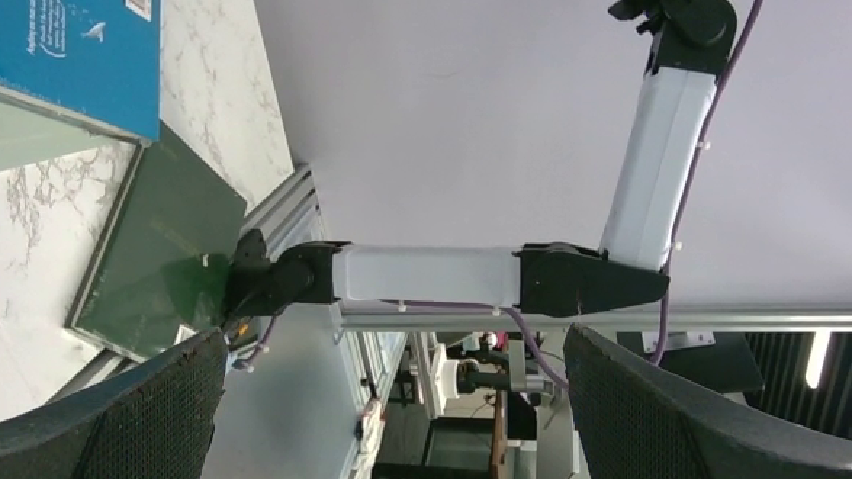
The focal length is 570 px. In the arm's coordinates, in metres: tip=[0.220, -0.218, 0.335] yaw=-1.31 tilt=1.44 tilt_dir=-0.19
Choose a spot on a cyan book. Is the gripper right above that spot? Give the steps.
Cyan book: pixel (41, 9)
Going straight down, the gripper lands: left of the image
Gap right in the image ≈ 0.105 m
Gap up in the image ≈ 0.232 m
Image right, in the arm's axes = (cos(yaw), sin(yaw)) = (cos(-1.31), sin(-1.31)) = (0.258, -0.966)
Image up, in the arm's axes = (-sin(yaw), cos(yaw)) = (0.966, 0.258)
Move = gap right × image right + gap up × image up = 0.105 × (0.258, -0.966) + 0.232 × (0.966, 0.258) = (0.251, -0.042) m
New position = tip + move = (0.220, -0.218) + (0.251, -0.042) = (0.471, -0.260) m
Distance to move = √(0.251² + (-0.042)²) = 0.254 m
Lined up (within 0.02 m)? 0.254 ≥ 0.02, so no
